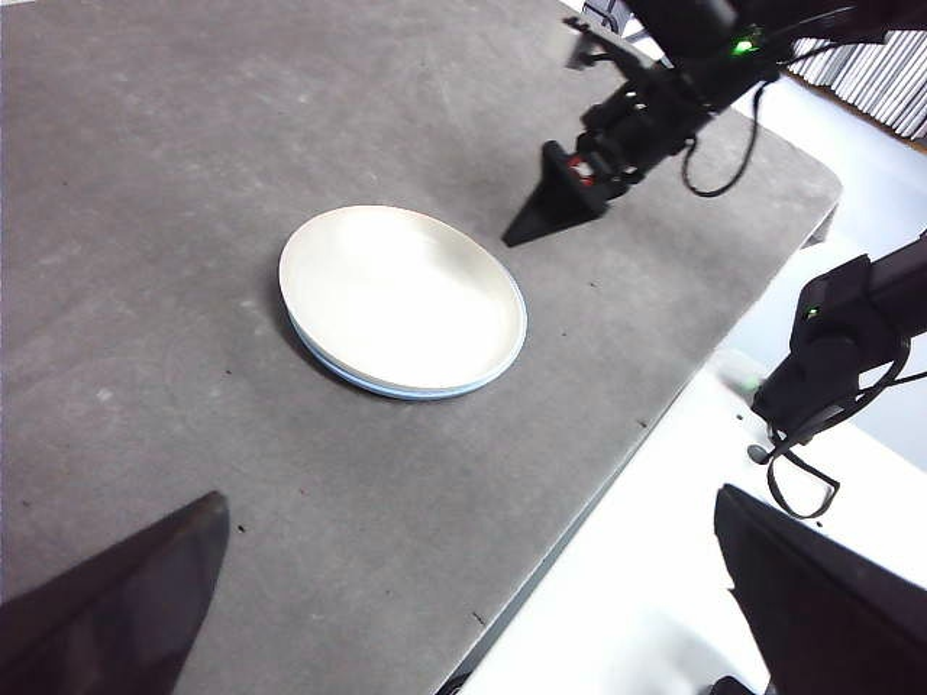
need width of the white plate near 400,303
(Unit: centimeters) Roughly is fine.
20 cm
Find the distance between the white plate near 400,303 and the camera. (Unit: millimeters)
550 mm
